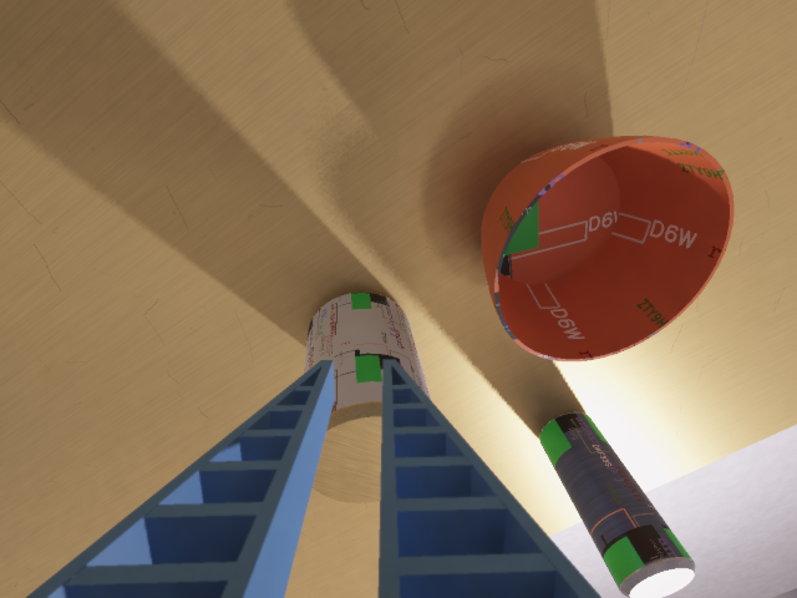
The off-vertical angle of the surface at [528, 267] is 90°.
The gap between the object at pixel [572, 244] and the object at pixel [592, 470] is 0.131 m.
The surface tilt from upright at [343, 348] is 0°.
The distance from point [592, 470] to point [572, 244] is 0.184 m.
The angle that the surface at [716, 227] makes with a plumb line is 5°.
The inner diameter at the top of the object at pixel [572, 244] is 0.122 m.
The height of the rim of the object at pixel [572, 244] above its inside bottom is 0.066 m.
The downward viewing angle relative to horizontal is 58°.
